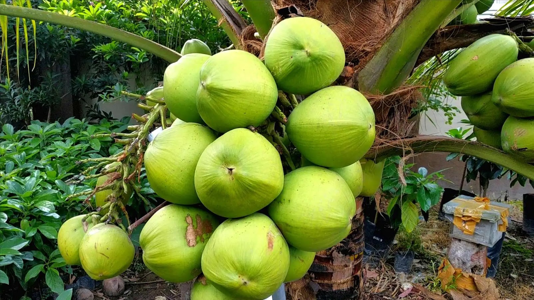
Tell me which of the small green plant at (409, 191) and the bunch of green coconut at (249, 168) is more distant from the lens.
The small green plant

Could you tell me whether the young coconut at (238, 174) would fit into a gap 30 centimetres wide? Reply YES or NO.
YES

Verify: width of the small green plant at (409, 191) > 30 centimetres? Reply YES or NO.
YES

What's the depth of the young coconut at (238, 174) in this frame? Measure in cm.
About 91.2 centimetres

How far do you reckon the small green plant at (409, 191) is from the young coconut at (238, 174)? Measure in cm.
About 157.1 centimetres

